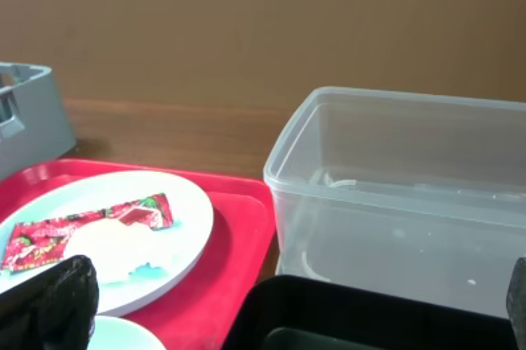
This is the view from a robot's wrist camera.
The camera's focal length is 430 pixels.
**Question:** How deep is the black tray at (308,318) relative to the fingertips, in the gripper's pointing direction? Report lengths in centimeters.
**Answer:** Something like 13.6 cm.

